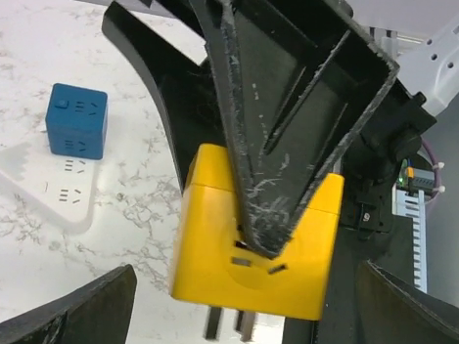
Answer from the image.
Say someone nudges the white power strip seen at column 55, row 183 straight toward the middle of the picture. Would it slide right or left? Right.
Working rightmost-first in the camera view, which should be grasped before the other, the yellow cube seen at column 216, row 273 or the blue cube seen at column 77, row 109? The yellow cube.
If a card slides sideways across the lens and the white power strip is still visible after the yellow cube seen at column 216, row 273 is hidden, which side did the card come from, left or right? Right.
Compared with the spot now at the image centre, does the blue cube seen at column 77, row 109 slip out of the picture later or earlier when the camera turns left? Later.
Consider two claims. First: the yellow cube seen at column 216, row 273 is farther from the lens than the blue cube seen at column 77, row 109. Second: the blue cube seen at column 77, row 109 is farther from the lens than the yellow cube seen at column 216, row 273. Which one is wrong, the second claim or the first claim? The first claim.
